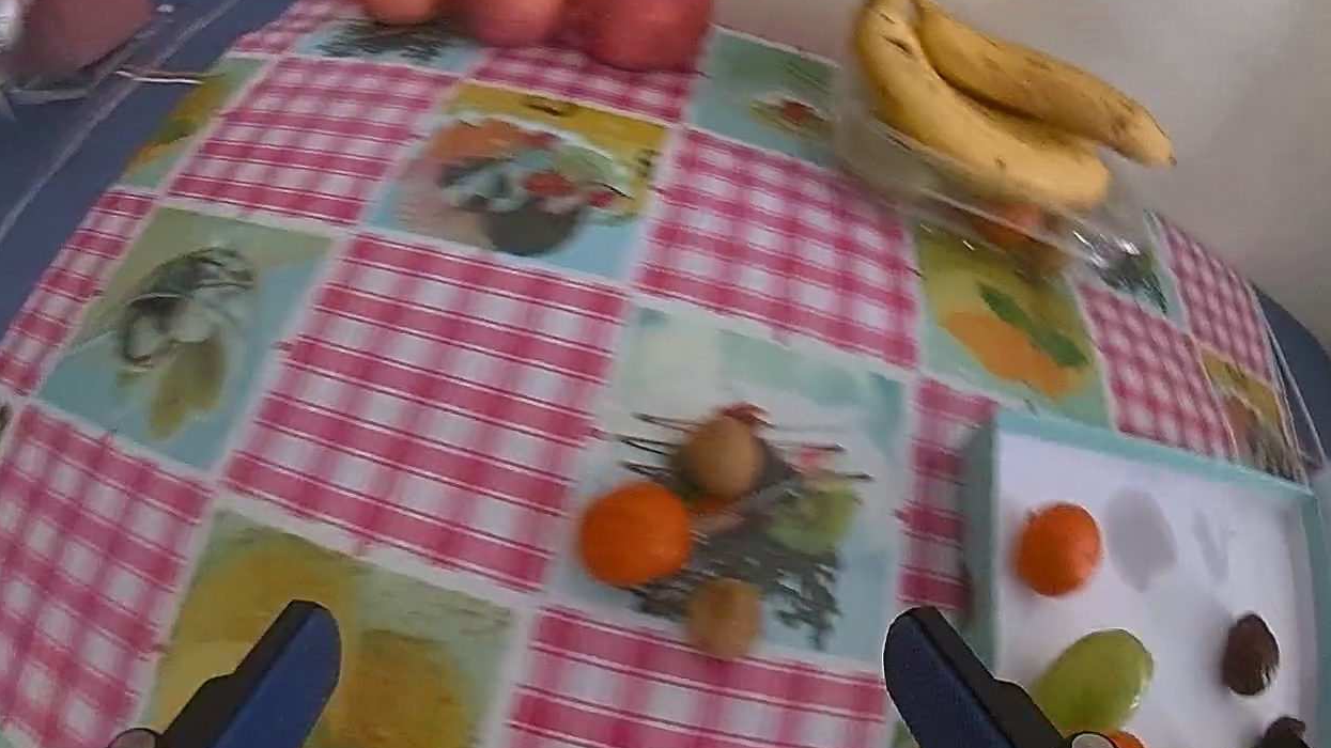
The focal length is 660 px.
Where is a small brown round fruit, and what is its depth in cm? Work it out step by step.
Position in the image: (723, 619)
Opposite edges: (717, 657), (733, 579)
Size in the image = √((733 − 717)² + (657 − 579)²) = 80 px
Actual size ≈ 2.4 cm
Depth = focal length × actual size / size in the image = 660 × 2.4 / 80 = 19.8 cm
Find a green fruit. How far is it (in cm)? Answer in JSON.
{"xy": [1097, 681], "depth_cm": 16.7}
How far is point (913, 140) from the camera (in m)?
0.246
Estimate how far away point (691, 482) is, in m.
0.226
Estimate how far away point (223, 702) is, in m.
0.070
